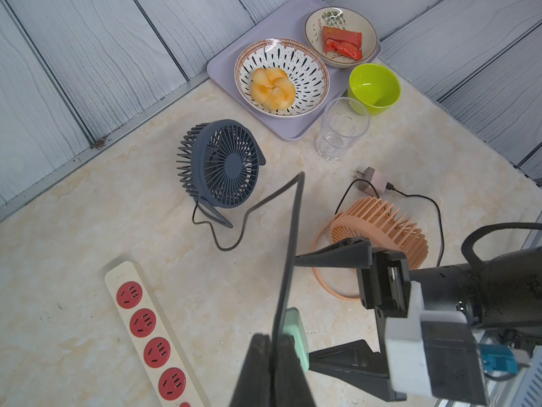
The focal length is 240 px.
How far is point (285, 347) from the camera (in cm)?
8.2
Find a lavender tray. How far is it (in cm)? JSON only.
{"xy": [287, 15], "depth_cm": 60.7}
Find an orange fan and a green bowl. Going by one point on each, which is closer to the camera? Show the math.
Orange fan: pixel (380, 225), depth ≈ 32.0 cm
Green bowl: pixel (373, 86), depth ≈ 54.5 cm
Comparison: 32.0 < 54.5
Closer: orange fan
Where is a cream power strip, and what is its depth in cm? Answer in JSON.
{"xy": [149, 334], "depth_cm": 35.2}
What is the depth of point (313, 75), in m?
0.532
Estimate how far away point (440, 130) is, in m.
0.552
